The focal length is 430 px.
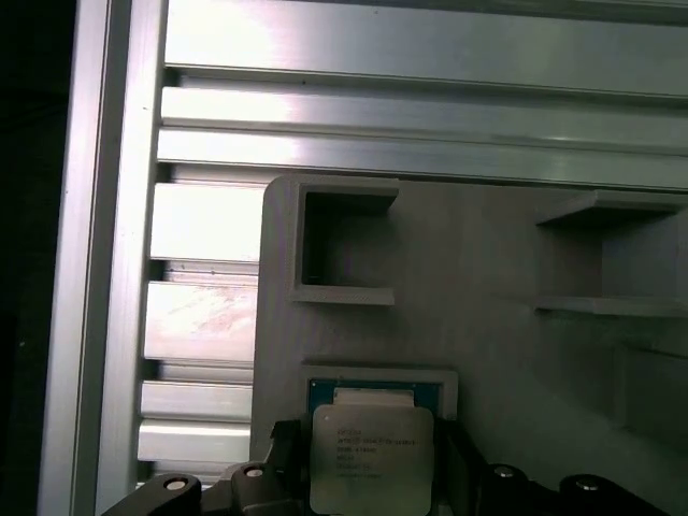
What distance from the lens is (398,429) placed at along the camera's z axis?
5.64 inches

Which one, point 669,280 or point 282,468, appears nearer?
point 282,468

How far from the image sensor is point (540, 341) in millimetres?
167

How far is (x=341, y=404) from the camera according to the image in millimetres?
147

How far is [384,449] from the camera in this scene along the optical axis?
0.143 metres

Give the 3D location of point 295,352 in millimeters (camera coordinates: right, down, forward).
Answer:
(-18, 35, 165)

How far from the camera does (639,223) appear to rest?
0.147 metres

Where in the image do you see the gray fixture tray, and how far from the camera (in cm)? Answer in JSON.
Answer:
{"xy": [484, 270], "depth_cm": 16.7}

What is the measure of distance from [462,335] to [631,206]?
0.236 feet

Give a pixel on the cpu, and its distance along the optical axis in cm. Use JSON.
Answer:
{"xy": [371, 457], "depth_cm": 14.3}

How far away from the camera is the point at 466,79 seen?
0.177m

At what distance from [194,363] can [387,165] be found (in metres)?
0.112

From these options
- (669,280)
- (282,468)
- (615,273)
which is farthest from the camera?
(615,273)

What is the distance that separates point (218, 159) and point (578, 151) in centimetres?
14.9

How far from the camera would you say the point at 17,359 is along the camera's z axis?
3.182ft

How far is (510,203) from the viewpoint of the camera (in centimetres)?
16.9

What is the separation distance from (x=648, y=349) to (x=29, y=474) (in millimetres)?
1235

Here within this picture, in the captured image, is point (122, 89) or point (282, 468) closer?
point (282, 468)

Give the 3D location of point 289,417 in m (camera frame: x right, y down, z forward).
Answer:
(-0.020, 0.059, 0.163)
